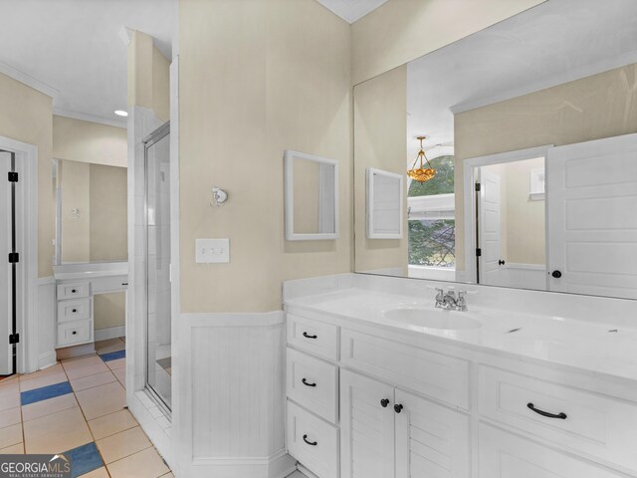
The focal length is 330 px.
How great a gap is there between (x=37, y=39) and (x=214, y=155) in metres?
2.04

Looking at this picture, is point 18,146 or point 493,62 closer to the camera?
point 493,62

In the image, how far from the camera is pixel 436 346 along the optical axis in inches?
44.9

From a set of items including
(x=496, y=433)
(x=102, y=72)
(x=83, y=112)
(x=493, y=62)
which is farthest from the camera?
(x=83, y=112)

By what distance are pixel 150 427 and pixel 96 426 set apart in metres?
0.43

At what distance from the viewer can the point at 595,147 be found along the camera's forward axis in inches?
50.3

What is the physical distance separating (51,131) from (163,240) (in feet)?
7.46

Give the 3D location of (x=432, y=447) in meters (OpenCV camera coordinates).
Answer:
(0.39, 0.72, 1.14)

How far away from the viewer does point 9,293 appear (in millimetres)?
3008

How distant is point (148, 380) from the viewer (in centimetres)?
234

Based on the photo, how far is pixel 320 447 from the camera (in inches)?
60.7

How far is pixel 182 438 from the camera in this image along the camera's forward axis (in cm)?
168

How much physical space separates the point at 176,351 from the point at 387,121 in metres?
1.76

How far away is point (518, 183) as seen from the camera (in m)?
1.48

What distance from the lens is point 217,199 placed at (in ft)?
5.36

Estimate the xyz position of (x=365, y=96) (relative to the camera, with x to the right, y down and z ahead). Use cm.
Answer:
(30, -89, 208)

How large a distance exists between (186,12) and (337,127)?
38.8 inches

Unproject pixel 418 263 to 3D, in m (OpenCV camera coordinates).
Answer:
(0.55, 0.14, 1.84)

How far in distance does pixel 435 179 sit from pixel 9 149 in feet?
11.6

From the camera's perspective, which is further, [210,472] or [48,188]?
[48,188]

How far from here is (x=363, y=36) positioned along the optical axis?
2061 millimetres

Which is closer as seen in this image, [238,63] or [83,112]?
[238,63]

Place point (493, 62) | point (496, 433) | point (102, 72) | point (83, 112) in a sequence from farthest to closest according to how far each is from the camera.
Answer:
point (83, 112) > point (102, 72) > point (493, 62) > point (496, 433)
